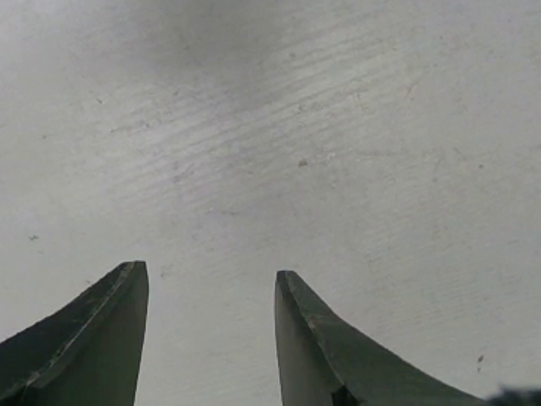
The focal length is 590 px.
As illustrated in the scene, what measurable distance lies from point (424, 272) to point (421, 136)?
6.3cm

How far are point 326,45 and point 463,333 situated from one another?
0.148m

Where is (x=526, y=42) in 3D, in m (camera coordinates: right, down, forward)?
(0.087, -0.054, 0.207)

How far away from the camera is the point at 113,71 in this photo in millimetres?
201

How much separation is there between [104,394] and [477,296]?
0.198 m

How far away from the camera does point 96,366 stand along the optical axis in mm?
97

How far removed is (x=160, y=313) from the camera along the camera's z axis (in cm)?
25.4

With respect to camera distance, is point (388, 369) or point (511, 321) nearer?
point (388, 369)

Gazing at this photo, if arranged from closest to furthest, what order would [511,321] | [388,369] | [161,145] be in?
[388,369] < [161,145] < [511,321]

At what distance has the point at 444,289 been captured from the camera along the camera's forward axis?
257mm

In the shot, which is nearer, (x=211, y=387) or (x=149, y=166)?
(x=149, y=166)

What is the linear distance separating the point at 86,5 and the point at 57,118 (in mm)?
42

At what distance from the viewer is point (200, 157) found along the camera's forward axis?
21.9 centimetres

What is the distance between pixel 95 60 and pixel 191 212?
68mm

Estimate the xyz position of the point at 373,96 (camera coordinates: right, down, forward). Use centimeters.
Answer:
(3.6, -3.7, 21.3)

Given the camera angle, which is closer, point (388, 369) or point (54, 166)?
point (388, 369)

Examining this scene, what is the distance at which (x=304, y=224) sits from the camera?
23.7cm

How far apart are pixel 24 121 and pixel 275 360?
5.94 inches

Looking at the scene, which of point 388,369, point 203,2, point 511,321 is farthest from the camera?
point 511,321

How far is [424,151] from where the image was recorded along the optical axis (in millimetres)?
224

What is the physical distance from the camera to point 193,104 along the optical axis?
20.9 centimetres

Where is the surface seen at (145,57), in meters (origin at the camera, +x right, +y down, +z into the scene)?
(-0.043, -0.049, 0.199)

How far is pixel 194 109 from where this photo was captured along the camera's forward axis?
210mm
